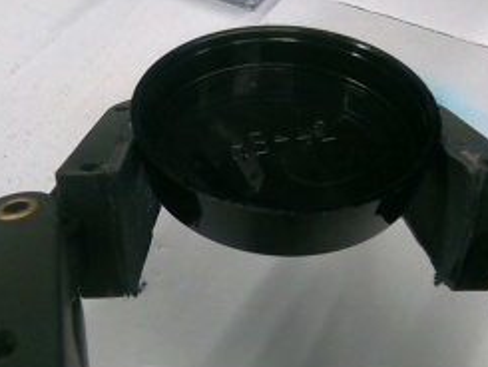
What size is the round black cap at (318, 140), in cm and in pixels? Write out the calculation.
Real size ~ 4.8 cm
Edge pixels: (136, 140), (439, 140)
Size in the image = 439 - 136 = 303 px
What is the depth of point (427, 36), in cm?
18.4
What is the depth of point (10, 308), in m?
0.05
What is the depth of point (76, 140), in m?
0.17
